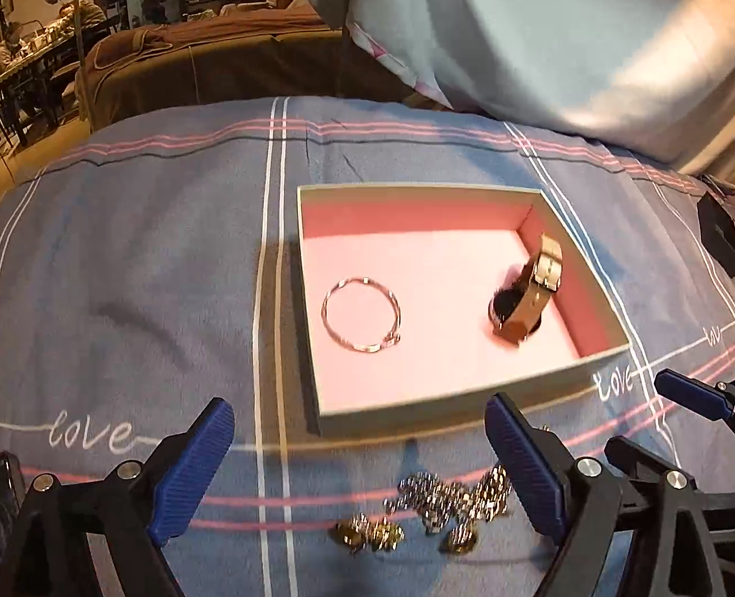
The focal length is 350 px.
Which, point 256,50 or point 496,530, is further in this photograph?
point 256,50

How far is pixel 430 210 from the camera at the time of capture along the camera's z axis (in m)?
0.255

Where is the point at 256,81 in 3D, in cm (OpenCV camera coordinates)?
(-32.2, -63.9, 83.6)

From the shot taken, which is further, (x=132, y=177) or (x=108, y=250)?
(x=132, y=177)

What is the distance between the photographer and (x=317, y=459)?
17.0cm

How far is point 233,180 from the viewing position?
28.0 centimetres

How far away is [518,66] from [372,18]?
0.709 ft

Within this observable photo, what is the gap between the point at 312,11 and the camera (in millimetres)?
902

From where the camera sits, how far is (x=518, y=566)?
0.139m

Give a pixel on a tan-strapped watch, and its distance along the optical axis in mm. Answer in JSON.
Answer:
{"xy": [528, 295], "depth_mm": 198}

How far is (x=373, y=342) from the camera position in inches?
8.41

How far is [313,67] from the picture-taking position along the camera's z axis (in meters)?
0.870

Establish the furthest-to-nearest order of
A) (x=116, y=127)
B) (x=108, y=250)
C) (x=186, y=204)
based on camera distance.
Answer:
(x=116, y=127) > (x=186, y=204) > (x=108, y=250)

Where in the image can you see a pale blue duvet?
(559, 24)

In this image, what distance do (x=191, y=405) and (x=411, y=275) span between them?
0.170 m

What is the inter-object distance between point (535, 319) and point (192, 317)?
22.2 centimetres

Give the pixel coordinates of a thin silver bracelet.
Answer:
(360, 315)

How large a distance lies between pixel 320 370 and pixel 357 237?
0.110 metres

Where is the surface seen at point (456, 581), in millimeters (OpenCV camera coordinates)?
(48, 150, 134)

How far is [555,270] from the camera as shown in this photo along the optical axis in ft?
0.633
